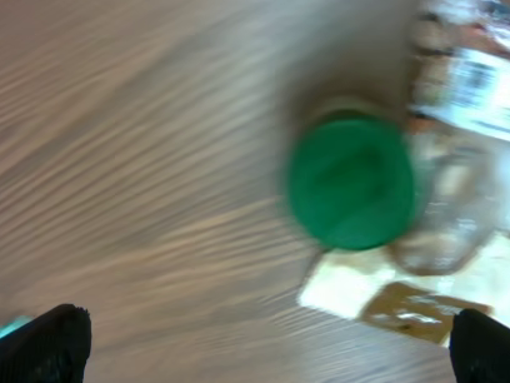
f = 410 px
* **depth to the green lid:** 184 millimeters
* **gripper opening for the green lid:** 57 millimeters
